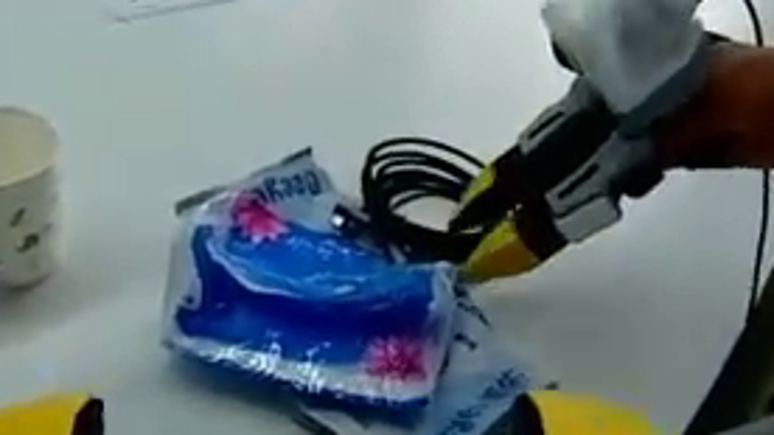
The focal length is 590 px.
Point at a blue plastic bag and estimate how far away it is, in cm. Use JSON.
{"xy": [287, 304], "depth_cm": 27.8}
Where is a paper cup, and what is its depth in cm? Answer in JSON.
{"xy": [1, 206], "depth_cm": 25.3}
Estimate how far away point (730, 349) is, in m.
0.317
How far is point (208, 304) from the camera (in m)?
0.279
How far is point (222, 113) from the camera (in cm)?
45.5
